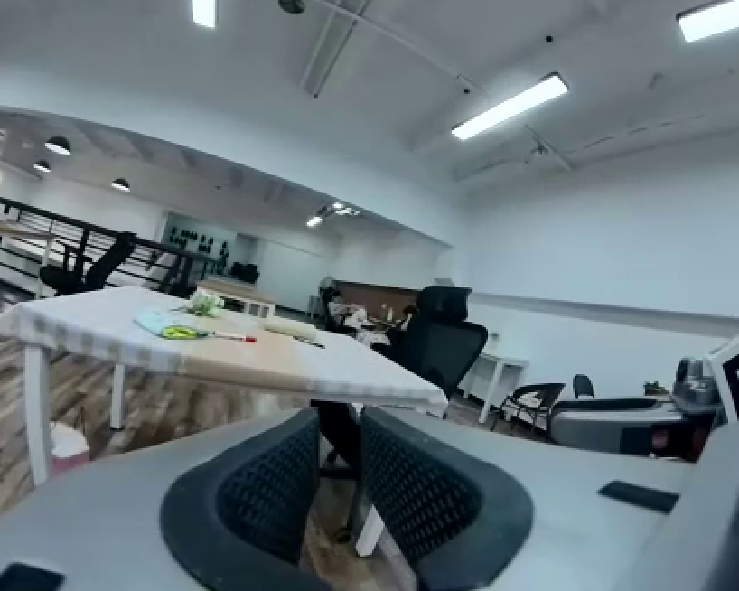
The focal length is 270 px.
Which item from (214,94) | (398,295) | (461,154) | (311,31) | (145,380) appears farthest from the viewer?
(398,295)

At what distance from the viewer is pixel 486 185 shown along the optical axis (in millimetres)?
4105

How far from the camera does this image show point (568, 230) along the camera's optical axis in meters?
2.924

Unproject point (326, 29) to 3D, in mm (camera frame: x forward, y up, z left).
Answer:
(2019, 2666, 372)

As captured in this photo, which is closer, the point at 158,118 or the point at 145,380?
the point at 145,380

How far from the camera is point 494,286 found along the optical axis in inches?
146.31

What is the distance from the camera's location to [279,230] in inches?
209.99

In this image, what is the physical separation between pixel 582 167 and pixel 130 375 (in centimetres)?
511.4

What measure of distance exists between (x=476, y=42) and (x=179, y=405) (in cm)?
386.3

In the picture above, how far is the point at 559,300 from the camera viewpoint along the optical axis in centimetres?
292.0

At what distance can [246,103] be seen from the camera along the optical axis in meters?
2.753

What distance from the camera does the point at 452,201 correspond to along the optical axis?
4272mm

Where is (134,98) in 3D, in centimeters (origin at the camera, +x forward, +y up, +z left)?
(210.3, 236.2, 278.0)

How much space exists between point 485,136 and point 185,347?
3942 mm

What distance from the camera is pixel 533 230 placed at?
332.4cm

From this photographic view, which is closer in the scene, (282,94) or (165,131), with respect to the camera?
(165,131)

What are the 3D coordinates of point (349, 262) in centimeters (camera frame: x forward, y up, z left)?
(594.0, 71.5, 43.2)

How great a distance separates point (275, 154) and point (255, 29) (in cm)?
157.9

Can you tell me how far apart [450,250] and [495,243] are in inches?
30.64

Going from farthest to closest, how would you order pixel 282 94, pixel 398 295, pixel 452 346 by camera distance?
pixel 398 295 → pixel 282 94 → pixel 452 346

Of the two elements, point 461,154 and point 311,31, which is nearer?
point 311,31

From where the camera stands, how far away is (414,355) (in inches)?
61.59

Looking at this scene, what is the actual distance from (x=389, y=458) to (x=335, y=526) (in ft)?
4.586
